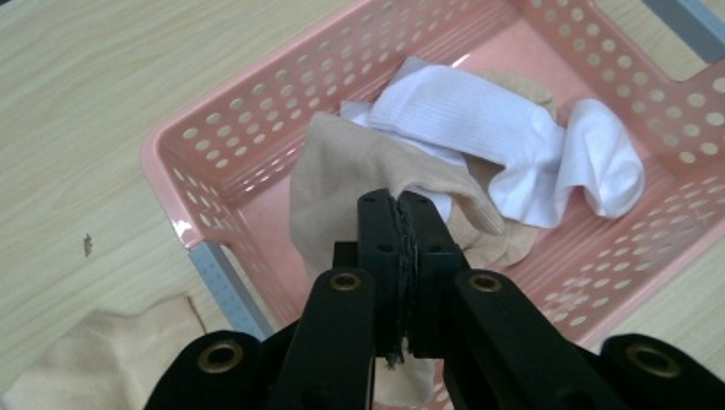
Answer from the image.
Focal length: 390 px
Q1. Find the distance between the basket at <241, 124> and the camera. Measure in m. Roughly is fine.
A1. 0.24

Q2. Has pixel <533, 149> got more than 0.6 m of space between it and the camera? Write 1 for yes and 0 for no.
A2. 0

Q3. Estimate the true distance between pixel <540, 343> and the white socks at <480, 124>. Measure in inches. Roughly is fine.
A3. 8

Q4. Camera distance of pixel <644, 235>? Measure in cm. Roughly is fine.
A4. 23

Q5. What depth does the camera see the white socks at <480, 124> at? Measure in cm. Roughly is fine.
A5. 24

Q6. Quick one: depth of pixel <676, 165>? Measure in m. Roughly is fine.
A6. 0.27

